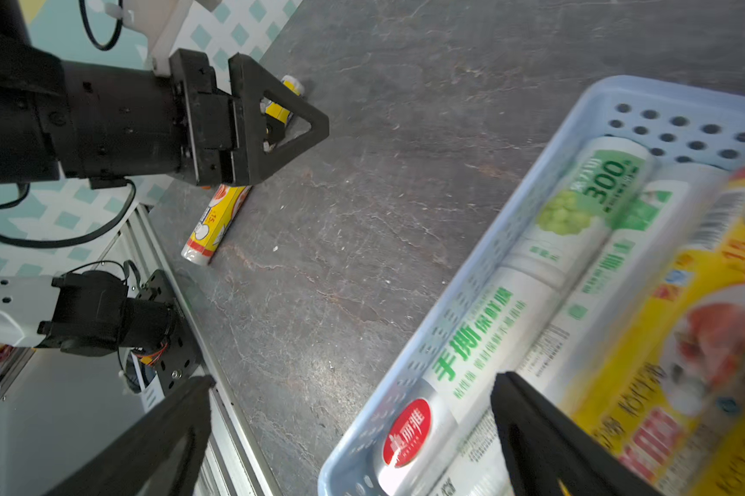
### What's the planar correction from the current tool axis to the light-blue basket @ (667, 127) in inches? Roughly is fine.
8 right, 2 up

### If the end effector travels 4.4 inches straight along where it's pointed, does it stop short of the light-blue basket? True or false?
true

